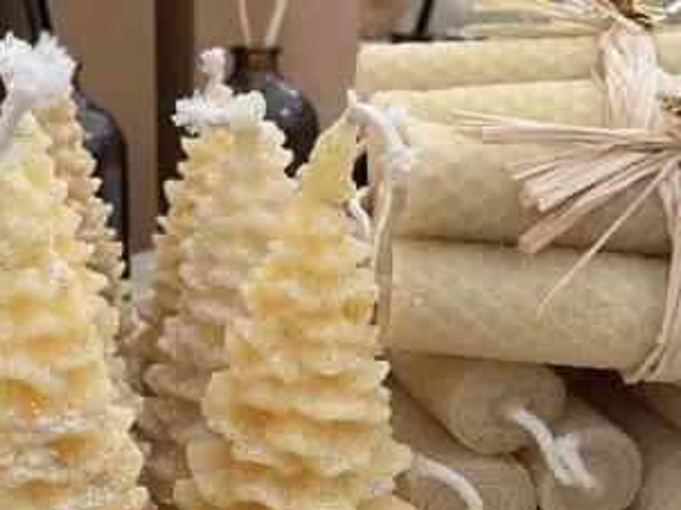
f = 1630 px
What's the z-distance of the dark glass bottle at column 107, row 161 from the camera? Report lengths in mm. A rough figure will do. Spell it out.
five hundred thirty-six millimetres
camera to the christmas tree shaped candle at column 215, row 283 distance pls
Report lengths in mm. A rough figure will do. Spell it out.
three hundred seventy-two millimetres
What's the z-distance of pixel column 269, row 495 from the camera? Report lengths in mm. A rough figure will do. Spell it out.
three hundred thirty-four millimetres
